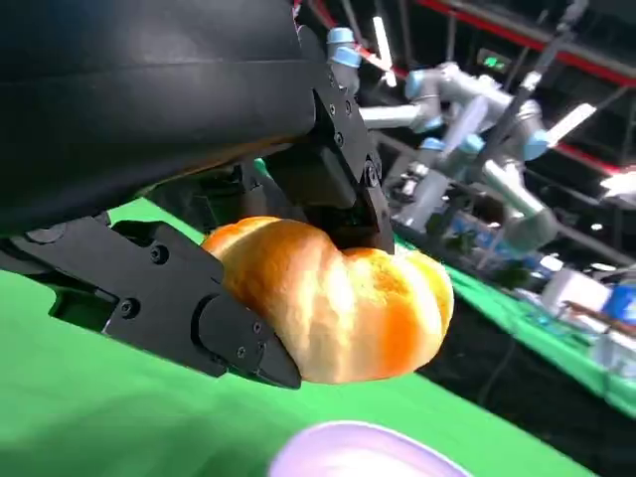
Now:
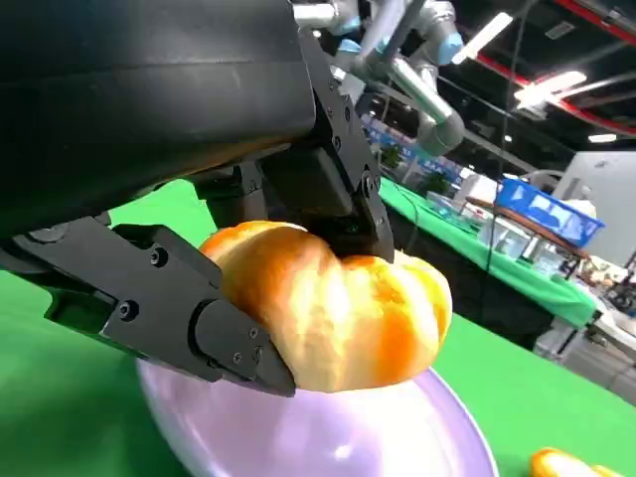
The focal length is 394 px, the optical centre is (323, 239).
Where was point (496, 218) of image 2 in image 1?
[610, 332]
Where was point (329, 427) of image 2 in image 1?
out of view
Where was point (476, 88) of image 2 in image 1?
[558, 176]
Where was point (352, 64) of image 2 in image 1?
[434, 160]
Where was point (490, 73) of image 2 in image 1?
[574, 163]
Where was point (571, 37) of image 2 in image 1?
out of view
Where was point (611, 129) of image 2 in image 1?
out of view
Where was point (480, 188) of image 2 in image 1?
[576, 287]
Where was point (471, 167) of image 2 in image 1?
[555, 255]
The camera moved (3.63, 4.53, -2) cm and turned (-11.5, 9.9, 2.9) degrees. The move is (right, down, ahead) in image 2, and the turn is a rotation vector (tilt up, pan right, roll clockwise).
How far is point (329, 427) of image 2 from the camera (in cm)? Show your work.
Same point in image 1: out of view, so can't triangulate
Estimated depth ~ 19.6 cm
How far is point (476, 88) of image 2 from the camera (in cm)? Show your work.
Same point in image 1: (558, 176)
Lens distortion: small
Without the rotation = (558, 176) rotated by (11.5, -9.9, -2.9) degrees = (478, 90)
Disparity in x = 478 - 476 = 2 px, too small to triangulate
Estimated depth ~ 547.3 cm
